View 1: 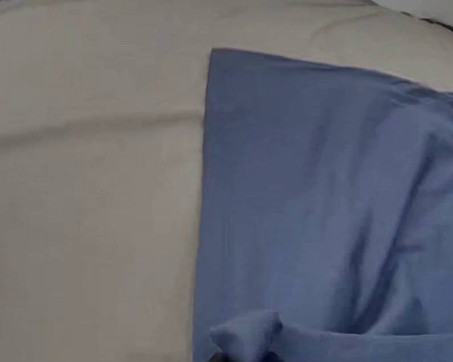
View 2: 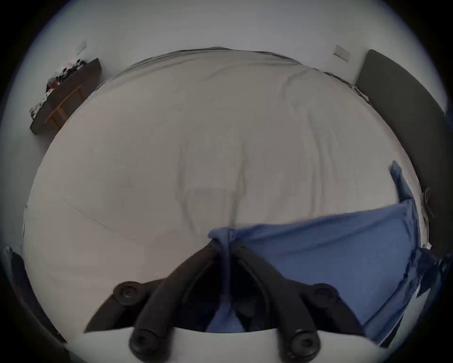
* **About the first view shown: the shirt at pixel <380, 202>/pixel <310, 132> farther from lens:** pixel <310, 132>
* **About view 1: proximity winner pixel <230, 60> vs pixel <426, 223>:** pixel <426, 223>
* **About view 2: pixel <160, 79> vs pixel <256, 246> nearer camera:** pixel <256, 246>
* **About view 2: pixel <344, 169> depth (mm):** 160
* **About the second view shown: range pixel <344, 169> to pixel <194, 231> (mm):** 231
